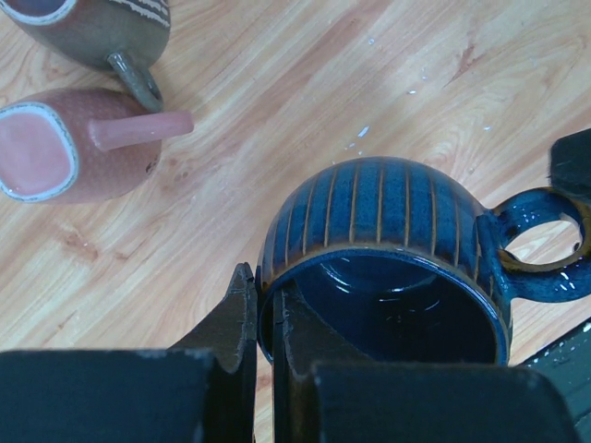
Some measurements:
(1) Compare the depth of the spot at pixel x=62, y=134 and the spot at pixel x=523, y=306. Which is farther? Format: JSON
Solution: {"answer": "spot at pixel x=523, y=306"}
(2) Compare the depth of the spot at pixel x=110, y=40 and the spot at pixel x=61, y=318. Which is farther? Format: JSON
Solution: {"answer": "spot at pixel x=61, y=318"}
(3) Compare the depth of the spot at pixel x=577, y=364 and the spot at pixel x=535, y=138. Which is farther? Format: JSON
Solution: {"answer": "spot at pixel x=577, y=364"}
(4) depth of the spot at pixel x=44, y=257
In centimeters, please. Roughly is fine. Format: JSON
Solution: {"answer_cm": 27}
